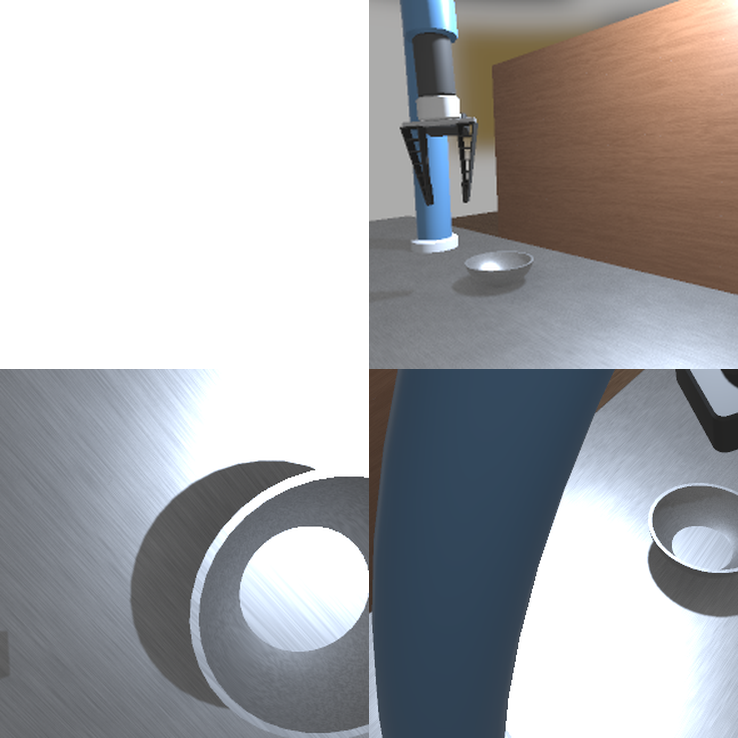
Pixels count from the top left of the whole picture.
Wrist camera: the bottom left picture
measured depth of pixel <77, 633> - 21.9 cm
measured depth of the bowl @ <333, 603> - 22.7 cm
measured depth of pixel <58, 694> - 22.3 cm
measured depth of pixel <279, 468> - 21.7 cm
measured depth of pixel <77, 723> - 22.6 cm
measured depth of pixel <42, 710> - 22.3 cm
